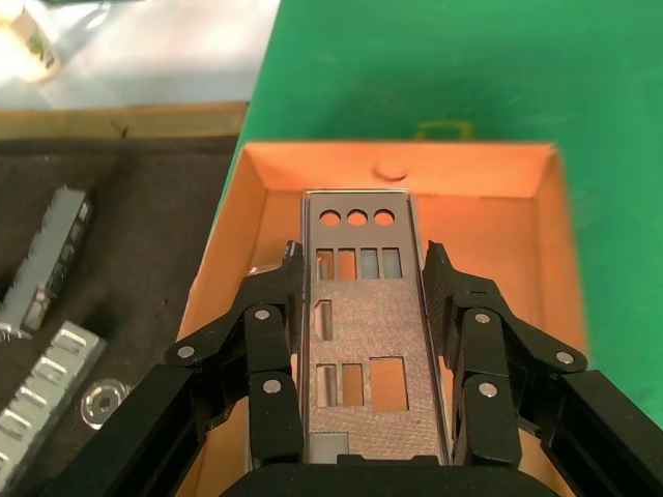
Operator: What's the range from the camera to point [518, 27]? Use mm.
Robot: About 364 millimeters from the camera.
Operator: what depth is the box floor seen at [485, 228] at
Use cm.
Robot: The depth is 27.7 centimeters.
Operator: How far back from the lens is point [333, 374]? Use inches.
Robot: It's roughly 5.5 inches from the lens.
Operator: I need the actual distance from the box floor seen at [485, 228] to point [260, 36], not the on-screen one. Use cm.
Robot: 49.3 centimeters
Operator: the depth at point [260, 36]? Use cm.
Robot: It's roughly 63.2 centimeters from the lens.
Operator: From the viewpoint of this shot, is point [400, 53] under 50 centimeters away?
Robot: Yes.
